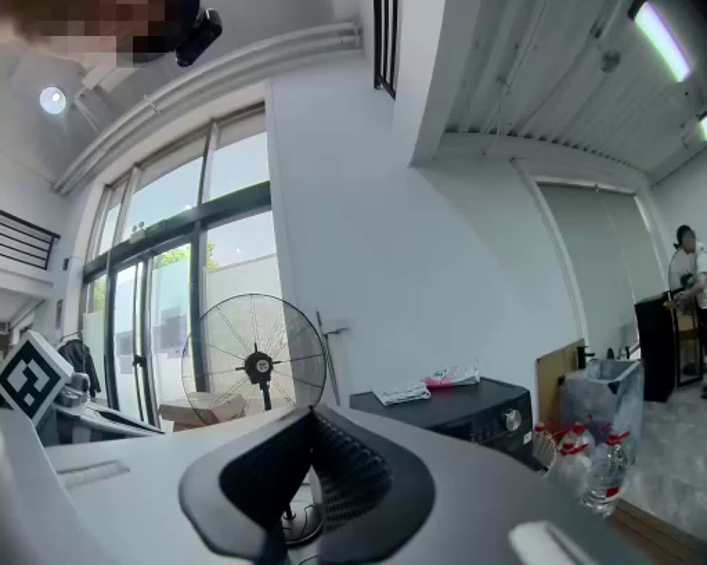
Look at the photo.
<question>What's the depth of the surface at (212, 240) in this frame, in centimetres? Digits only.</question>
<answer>183</answer>
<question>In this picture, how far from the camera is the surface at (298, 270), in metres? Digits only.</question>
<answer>1.40</answer>
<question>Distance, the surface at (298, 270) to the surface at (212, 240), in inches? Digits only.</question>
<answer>46</answer>
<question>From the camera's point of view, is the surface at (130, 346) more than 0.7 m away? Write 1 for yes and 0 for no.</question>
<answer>1</answer>
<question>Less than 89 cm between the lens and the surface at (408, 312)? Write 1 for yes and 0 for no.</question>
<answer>0</answer>
